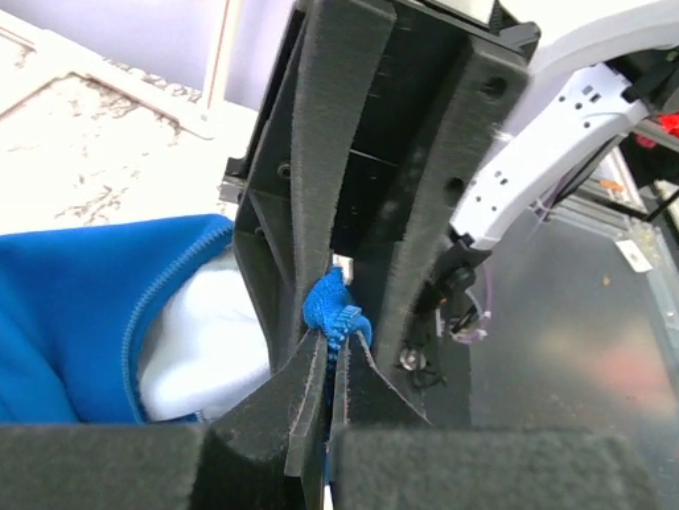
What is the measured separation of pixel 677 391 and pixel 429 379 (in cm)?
41.6

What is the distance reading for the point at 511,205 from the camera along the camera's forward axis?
0.489 meters

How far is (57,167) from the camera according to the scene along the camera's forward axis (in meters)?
0.587

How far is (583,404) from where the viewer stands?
64.3cm

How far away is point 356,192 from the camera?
0.639 feet

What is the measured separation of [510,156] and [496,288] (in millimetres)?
278

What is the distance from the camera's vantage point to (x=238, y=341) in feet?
0.928

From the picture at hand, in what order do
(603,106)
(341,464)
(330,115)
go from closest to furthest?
(341,464) < (330,115) < (603,106)

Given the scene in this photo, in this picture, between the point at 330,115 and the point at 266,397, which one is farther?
the point at 330,115

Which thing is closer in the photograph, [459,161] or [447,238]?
[459,161]

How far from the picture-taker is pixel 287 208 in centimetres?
18.9

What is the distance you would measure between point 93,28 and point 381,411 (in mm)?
810

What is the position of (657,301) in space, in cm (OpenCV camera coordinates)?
(53.5, 7.9, 84.3)

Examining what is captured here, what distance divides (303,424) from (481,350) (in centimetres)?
59.6

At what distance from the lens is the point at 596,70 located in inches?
17.33

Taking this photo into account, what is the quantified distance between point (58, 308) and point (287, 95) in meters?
0.272

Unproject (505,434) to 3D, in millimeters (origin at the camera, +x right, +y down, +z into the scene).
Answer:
(11, 12, 34)

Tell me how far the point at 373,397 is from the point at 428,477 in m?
0.061

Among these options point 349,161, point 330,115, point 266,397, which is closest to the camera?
point 266,397

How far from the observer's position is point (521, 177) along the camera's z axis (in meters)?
0.479

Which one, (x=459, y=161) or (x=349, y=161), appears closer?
(x=459, y=161)

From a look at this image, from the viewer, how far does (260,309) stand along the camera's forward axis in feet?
0.595

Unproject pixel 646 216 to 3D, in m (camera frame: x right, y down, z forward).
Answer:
(0.610, -0.078, 1.001)
